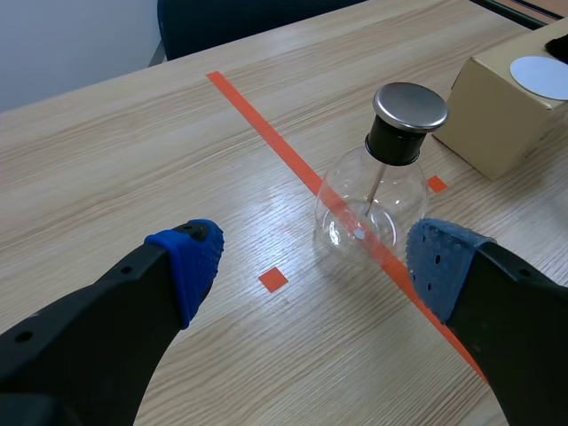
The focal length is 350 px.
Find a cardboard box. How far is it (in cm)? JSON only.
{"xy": [500, 122], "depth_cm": 35.6}
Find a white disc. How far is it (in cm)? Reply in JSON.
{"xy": [543, 75], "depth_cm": 33.9}
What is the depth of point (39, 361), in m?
0.060
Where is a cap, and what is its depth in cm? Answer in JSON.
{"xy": [411, 111], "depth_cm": 22.1}
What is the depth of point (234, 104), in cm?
46.4
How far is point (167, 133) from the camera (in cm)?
42.9
